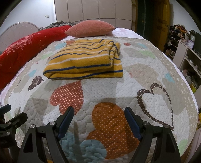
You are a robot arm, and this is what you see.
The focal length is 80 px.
The 3D distance between the spot at (68, 84) and the pink cushion at (90, 28) comes to 22 inches.
From where the picture was taken, the pink cushion at (90, 28) is about 19 inches away.
Comparing how far the spot at (98, 144) and the heart-patterned quilt at (125, 80) are from the camera, the nearer is the spot at (98, 144).
From the viewpoint of this photo, the spot at (90, 140) is 4 inches away.
The estimated distance from the spot at (87, 73) to the heart-patterned quilt at (125, 80) is 4 inches.
Between the spot at (145, 115) and the spot at (54, 34), the distance is 36 inches.
A straight line from the spot at (73, 35) to the spot at (98, 144) would be 29 inches long.
